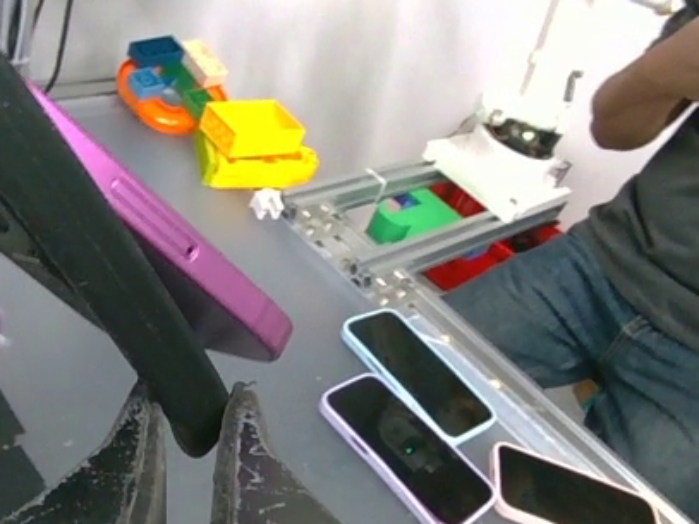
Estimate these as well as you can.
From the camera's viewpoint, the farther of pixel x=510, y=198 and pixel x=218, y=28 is pixel x=218, y=28.
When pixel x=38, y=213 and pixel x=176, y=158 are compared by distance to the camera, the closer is pixel x=38, y=213.
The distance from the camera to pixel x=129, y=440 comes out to 10.5 cm.
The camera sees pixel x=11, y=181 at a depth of 9.7 cm.
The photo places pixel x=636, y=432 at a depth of 97.3 cm.
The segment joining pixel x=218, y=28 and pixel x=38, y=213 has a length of 118.2 cm.
